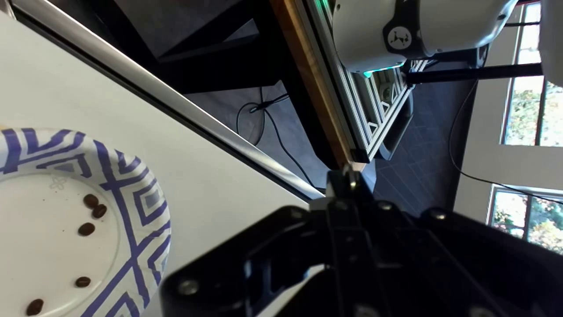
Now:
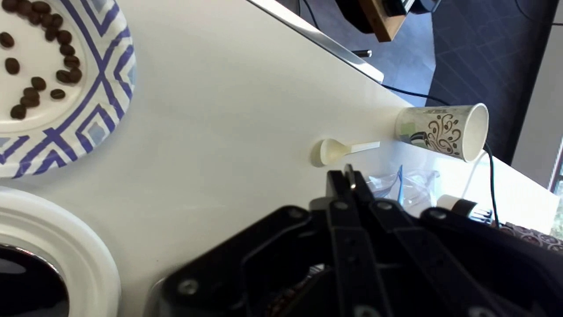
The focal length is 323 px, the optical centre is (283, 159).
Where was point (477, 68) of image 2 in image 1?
[409, 182]
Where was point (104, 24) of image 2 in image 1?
[150, 217]
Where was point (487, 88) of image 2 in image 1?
[417, 200]
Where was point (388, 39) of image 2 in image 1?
hidden
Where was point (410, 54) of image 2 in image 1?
hidden
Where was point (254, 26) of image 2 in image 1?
[262, 193]
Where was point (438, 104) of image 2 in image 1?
hidden
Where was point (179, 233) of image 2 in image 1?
out of view
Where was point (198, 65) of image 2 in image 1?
[212, 233]
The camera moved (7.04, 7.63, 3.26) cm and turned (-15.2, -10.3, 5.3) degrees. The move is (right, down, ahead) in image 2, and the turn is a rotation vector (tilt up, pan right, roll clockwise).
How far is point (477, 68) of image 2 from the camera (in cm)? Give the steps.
Same point in image 1: (409, 182)
Lens distortion: small
Corrected for the turn = (409, 182) rotated by (15.2, 10.3, -5.3) degrees = (484, 77)
Parallax in y = 77 - 68 = 9 px, too small to triangulate
Depth ≈ 279.8 cm
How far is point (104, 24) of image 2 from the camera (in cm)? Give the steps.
Same point in image 1: (150, 217)
Lens distortion: small
Corrected for the turn = (150, 217) rotated by (15.2, 10.3, -5.3) degrees = (217, 138)
Parallax in y = 138 - 24 = 114 px
Pixels from centre = 138 - 159 = -21 px
Depth = (focal length × move down - pixels from centre × move ahead) / parallax = (323 × 7.63 - (-21) × 3.26) / 114 = (2464.49 - (-68.46)) / 114 = 2532.95 / 114 = 22.2 cm
